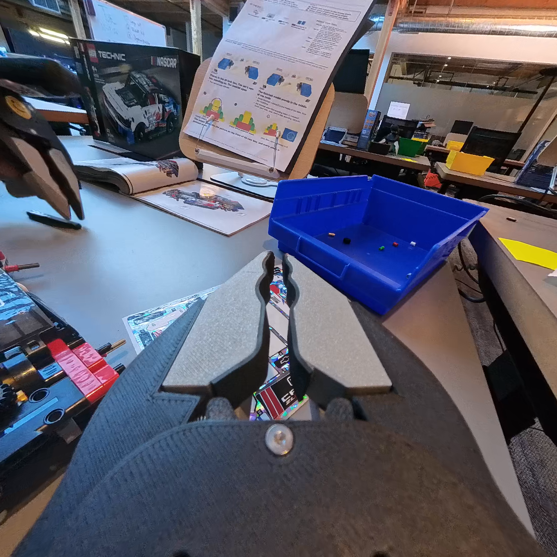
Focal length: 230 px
Query: Camera distance of the sticker sheet @ column 156, row 322 (cm)? A rough figure will do.
Result: approx. 22 centimetres
Query: Looking at this photo, what's the depth of the spot at pixel column 312, row 114 (cm)? A rough figure will do.
Result: approx. 50 centimetres
Query: Given the spot at pixel column 161, row 27 and the spot at pixel column 142, row 78, return the one closer to the camera.
Result: the spot at pixel column 142, row 78
Query: which is nearer, the spot at pixel column 156, row 386 or the spot at pixel column 267, row 74
Result: the spot at pixel column 156, row 386
Query: Find the distance between the spot at pixel column 551, row 42 and the camera. (in cm) A rough figure will do.
Result: approx. 419 centimetres
